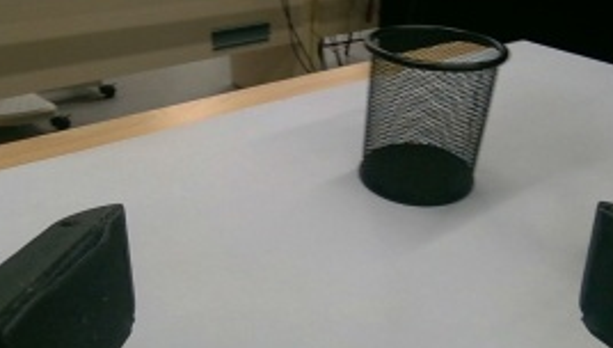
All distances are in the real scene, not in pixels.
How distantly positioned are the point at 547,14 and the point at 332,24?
2.587 feet

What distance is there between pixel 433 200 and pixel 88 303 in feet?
0.925

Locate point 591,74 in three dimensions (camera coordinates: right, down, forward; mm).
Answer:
(325, -113, 571)

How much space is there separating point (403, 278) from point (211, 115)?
30.0 cm

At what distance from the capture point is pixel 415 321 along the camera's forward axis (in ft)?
0.793

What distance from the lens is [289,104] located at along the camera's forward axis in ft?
1.603

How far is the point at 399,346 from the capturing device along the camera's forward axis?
0.227 metres

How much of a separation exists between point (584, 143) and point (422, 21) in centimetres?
118.4

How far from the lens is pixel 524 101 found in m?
0.497

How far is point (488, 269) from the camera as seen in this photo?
276 millimetres

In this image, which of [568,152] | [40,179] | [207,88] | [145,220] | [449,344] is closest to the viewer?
[449,344]

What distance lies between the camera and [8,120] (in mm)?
1702

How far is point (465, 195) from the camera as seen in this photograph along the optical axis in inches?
13.47

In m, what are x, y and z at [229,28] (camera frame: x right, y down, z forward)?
(-0.239, -0.452, 1.564)

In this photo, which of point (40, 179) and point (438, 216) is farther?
point (40, 179)

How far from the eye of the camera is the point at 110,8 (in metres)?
1.343

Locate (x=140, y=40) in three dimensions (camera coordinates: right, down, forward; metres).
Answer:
(-0.475, -0.383, 1.433)

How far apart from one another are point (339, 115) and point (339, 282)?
22.8 centimetres

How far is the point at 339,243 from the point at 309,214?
36 mm

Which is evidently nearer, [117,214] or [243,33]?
[117,214]

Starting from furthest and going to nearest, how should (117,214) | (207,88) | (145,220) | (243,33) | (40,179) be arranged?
(207,88) > (243,33) > (40,179) > (145,220) > (117,214)

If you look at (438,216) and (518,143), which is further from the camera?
(518,143)

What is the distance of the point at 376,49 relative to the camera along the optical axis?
30.4 cm
